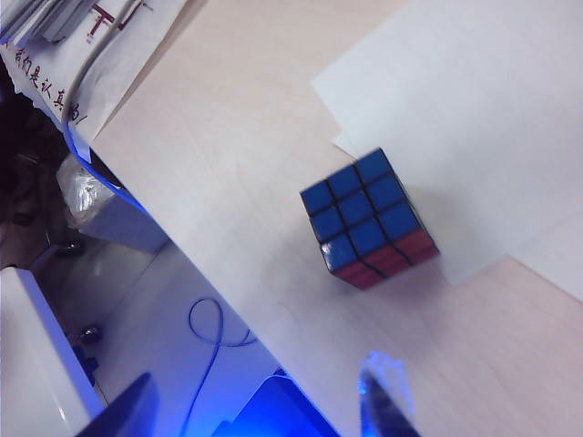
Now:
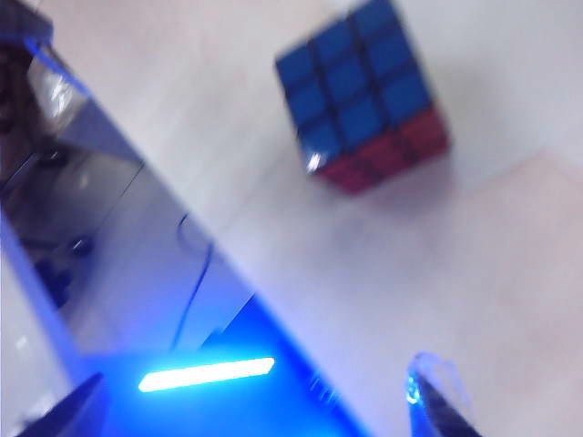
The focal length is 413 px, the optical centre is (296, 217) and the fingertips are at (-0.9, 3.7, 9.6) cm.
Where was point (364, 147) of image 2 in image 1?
[371, 255]
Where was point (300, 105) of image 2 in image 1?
[320, 224]
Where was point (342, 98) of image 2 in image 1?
[352, 223]
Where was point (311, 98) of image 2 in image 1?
[328, 219]
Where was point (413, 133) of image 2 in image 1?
[407, 244]
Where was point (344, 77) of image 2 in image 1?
[352, 208]
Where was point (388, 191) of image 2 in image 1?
[390, 287]
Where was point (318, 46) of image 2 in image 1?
[331, 184]
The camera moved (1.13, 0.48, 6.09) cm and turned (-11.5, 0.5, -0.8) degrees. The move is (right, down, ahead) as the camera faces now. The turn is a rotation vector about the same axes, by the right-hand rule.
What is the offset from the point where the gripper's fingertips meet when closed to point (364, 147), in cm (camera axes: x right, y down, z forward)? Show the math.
In image 1: (371, 255)
Lens distortion: small
Corrected for the turn = (371, 255) rotated by (11.5, -0.5, 0.8) degrees = (367, 173)
Disparity in y = 173 - 147 = 26 px
Pixels from centre = 173 - 217 = -44 px
Depth = (focal length × move down - pixels from centre × move ahead) / disparity = (413 × 0.48 - (-44) × 6.09) / 26 = (198.24 - (-267.96)) / 26 = 466.2 / 26 = 17.9 cm
Right of the camera = (x - centre x) × depth / focal length = (364 - 296) × 17.9 / 413 = 2.9 cm
Down from the camera = (y - centre y) × depth / focal length = (147 - 217) × 17.9 / 413 = -3.0 cm
From the fingertips = (right, down, depth) - fingertips = (2.9, -3.0, 17.9) - (-0.9, 3.7, 9.6) = (3.8, -6.7, 8.3) cm
Is that point where the fingertips would close? no
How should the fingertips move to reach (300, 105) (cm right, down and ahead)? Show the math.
In image 1: (320, 224)
Lens distortion: small
Corrected for the turn = (320, 224) rotated by (11.5, -0.5, 0.8) degrees = (317, 141)
Disparity in y = 141 - 105 = 36 px
Pixels from centre = 141 - 217 = -76 px
Depth = (focal length × move down - pixels from centre × move ahead) / disparity = (413 × 0.48 - (-76) × 6.09) / 36 = (198.24 - (-462.84)) / 36 = 661.08 / 36 = 18.4 cm
Right of the camera = (x - centre x) × depth / focal length = (300 - 296) × 18.4 / 413 = 0.2 cm
Down from the camera = (y - centre y) × depth / focal length = (105 - 217) × 18.4 / 413 = -5.0 cm
From the fingertips = (right, down, depth) - fingertips = (0.2, -5.0, 18.4) - (-0.9, 3.7, 9.6) = (1.1, -8.7, 8.8) cm
Is that point where the fingertips would close? no
